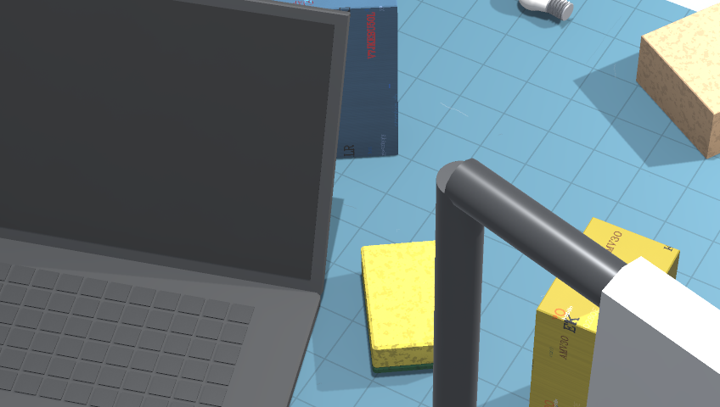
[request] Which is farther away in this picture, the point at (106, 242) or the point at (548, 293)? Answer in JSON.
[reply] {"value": "point at (106, 242)"}
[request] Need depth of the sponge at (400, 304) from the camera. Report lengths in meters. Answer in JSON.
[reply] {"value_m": 1.55}
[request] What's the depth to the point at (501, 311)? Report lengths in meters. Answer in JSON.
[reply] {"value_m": 1.58}
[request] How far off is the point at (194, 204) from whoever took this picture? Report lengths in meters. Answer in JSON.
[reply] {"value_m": 1.58}
